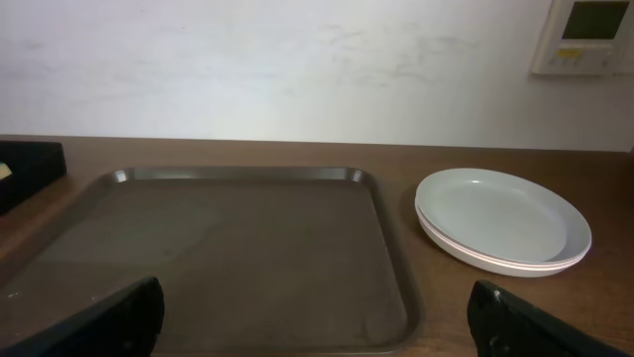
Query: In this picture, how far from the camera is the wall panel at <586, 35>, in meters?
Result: about 0.505 m
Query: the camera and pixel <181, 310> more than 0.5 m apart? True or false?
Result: false
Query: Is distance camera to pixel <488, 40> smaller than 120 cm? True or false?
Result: true
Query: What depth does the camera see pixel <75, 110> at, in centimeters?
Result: about 62.1 cm
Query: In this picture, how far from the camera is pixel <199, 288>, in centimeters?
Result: about 30.8 cm
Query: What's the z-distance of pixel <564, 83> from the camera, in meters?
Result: about 0.555 m
